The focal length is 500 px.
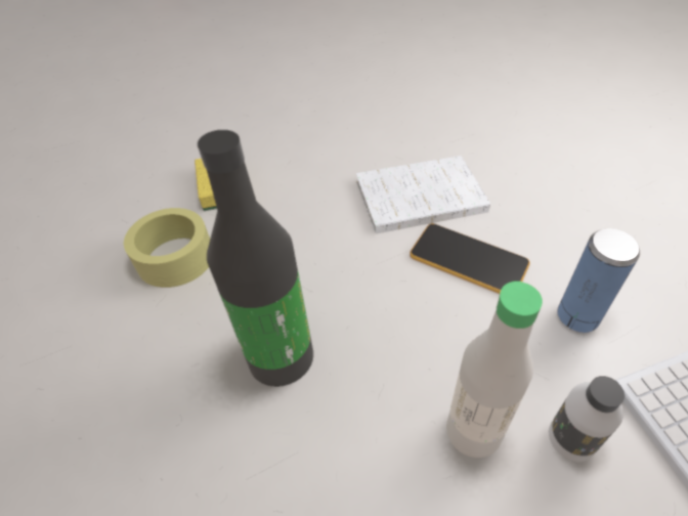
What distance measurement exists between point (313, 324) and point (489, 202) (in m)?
0.336

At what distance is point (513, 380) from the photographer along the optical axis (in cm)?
38.4

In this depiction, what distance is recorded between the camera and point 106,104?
97.5 centimetres

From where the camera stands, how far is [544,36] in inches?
43.62

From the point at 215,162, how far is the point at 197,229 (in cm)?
32.7

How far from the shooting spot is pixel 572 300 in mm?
556

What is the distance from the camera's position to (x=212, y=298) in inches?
25.70

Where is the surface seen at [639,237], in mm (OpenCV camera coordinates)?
(427, -30, 682)

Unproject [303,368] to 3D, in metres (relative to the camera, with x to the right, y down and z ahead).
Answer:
(-0.045, 0.123, 0.560)

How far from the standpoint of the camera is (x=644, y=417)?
49.6 centimetres

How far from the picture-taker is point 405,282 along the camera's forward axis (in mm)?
652

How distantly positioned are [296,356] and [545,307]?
0.319 metres

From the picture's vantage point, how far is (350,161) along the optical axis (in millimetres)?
829

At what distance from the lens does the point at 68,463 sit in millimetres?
524

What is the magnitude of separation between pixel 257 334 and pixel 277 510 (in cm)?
16.8

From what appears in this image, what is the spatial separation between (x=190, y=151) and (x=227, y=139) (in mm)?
540

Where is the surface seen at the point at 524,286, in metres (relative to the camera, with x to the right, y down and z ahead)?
(0.131, 0.021, 0.349)

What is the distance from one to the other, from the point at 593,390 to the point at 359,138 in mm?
587
